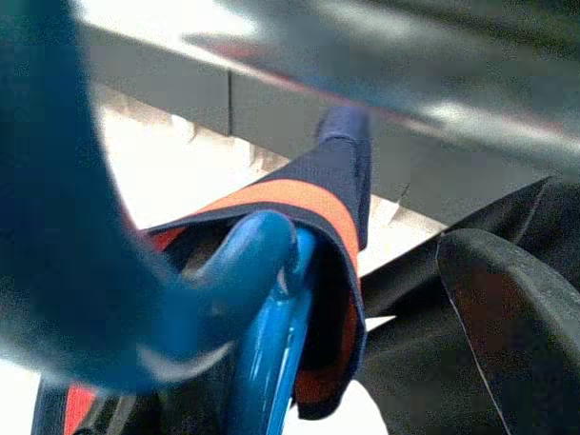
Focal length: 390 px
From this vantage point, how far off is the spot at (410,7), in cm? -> around 7.8 centimeters
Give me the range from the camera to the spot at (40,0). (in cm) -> around 3.2 centimeters
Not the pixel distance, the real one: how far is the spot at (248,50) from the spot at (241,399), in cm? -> around 8.8 centimeters
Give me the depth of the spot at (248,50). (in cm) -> around 10.7 centimeters
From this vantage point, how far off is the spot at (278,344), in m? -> around 0.074 meters
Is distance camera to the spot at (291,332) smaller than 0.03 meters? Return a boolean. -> false
